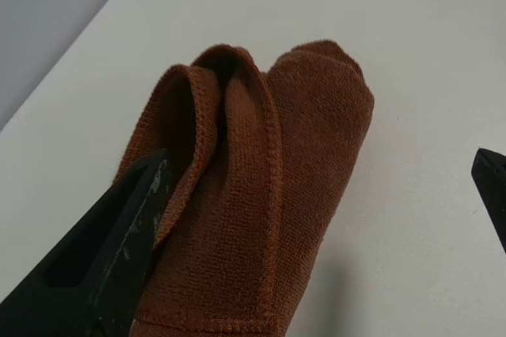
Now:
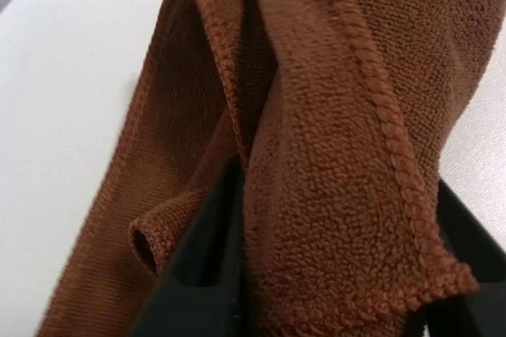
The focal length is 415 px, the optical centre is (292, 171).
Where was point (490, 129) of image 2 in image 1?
[396, 178]
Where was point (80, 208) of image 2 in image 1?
hidden
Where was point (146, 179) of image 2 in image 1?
hidden
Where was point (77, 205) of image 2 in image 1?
hidden
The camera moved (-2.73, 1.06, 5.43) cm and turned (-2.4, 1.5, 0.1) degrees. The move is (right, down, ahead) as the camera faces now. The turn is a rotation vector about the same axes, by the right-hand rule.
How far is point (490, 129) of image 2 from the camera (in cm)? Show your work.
Match in image 1: (396, 178)
Lens distortion: small
Corrected for the turn = (396, 178) rotated by (2.4, -1.5, -0.1) degrees = (385, 160)
Disparity in x = 385 - 490 = -105 px
Pixels from centre = 385 - 292 = 93 px
Depth = (focal length · move right - pixels from centre · move ahead) / disparity = (415 · (-2.73) - 93 · 5.43) / (-105) = (-1132.95 - 504.99) / (-105) = -1637.94 / (-105) = 15.6 cm
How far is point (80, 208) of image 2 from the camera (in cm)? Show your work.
Match in image 1: hidden, so can't triangulate
Depth by eye ≈ 16.0 cm
